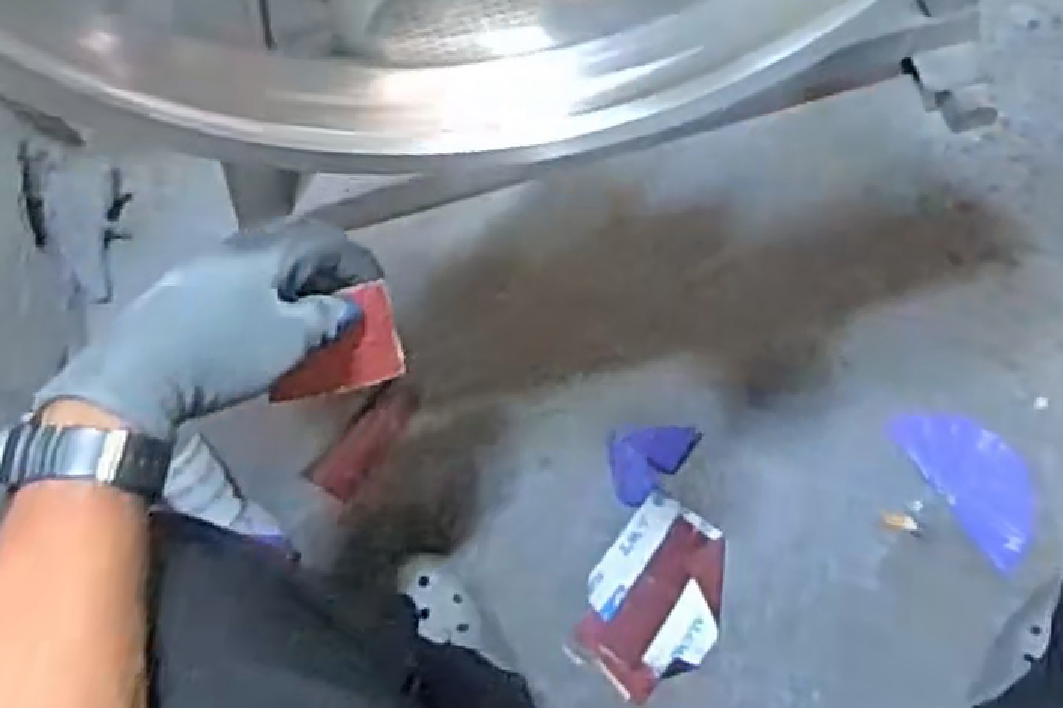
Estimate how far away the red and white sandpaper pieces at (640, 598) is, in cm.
86.3
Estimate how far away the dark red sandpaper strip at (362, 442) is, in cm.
91.8
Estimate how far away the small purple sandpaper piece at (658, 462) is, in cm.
91.0
